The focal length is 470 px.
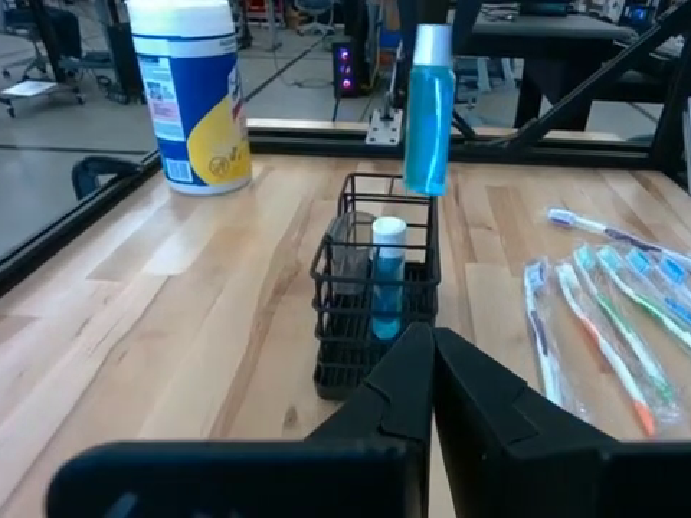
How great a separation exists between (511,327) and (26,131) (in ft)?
12.815

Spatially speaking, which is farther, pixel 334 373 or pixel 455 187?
pixel 455 187

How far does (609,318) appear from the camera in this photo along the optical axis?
372 mm

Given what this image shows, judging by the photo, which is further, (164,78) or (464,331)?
(164,78)

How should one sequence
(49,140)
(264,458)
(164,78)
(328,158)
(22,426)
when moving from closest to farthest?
(264,458) → (22,426) → (164,78) → (328,158) → (49,140)

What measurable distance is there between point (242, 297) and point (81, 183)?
330 millimetres

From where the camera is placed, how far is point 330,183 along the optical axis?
0.624m

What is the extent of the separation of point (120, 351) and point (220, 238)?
0.176 metres

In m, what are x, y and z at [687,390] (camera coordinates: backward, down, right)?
(-0.305, 0.093, 0.242)

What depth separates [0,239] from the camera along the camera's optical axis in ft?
7.112

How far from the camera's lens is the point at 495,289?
417mm

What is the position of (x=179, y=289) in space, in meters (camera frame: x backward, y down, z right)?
(-0.431, 0.028, -0.147)

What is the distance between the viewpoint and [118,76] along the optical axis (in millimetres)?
3742

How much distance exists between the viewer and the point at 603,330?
1.188 feet

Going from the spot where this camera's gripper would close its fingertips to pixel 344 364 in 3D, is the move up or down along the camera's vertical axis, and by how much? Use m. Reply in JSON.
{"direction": "down", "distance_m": 0.052}

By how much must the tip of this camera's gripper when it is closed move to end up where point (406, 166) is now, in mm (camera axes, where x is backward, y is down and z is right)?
(-168, -75, 16)

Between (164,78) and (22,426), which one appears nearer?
(22,426)

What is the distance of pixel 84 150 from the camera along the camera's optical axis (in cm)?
308.3

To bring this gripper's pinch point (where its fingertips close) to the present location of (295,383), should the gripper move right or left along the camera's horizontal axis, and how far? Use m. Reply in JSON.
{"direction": "left", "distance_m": 0.055}

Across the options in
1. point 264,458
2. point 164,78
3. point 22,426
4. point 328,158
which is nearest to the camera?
point 264,458

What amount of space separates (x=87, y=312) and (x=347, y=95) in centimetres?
367.0

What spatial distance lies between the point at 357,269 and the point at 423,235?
20.8 cm

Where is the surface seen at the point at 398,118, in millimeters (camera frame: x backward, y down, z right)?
(-761, -230, 87)

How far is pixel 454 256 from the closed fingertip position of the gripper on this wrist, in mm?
372

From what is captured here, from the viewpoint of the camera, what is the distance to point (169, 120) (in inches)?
21.64

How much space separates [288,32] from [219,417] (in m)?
5.349

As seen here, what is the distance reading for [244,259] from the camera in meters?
0.472
